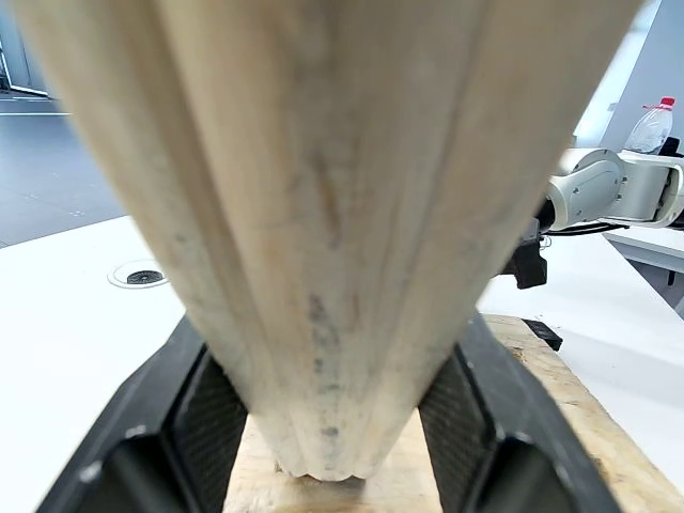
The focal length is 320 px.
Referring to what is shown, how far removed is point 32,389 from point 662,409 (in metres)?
0.458

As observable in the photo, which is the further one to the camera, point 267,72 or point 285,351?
point 285,351

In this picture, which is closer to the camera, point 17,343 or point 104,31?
point 104,31

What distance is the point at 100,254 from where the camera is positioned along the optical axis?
34.2 cm

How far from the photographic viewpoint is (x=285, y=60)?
0.028 metres

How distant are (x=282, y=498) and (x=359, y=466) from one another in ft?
0.102

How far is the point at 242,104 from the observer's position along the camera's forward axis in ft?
0.099

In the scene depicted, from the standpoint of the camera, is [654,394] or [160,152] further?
[654,394]

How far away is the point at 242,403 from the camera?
7.1 cm

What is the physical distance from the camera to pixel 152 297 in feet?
0.961

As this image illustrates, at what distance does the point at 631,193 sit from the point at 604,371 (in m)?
0.159

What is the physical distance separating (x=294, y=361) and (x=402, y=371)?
20mm

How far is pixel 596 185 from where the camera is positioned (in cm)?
27.2

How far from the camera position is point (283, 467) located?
0.316ft

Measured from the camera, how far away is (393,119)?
0.031 meters

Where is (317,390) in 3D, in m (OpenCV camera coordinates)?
(-0.005, 0.023, 0.062)

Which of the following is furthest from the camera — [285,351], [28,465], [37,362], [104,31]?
[37,362]

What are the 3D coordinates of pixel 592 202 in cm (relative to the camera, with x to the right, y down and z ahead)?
(21.3, -6.0, 27.5)

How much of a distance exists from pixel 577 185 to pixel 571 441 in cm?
28.8

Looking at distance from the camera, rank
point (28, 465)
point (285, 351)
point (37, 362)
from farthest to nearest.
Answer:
point (37, 362) > point (28, 465) > point (285, 351)

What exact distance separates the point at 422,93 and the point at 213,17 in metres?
0.020

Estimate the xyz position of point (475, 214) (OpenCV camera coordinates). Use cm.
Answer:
(1.6, -0.7, 4.0)

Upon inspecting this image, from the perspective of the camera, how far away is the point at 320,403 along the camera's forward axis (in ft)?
0.215
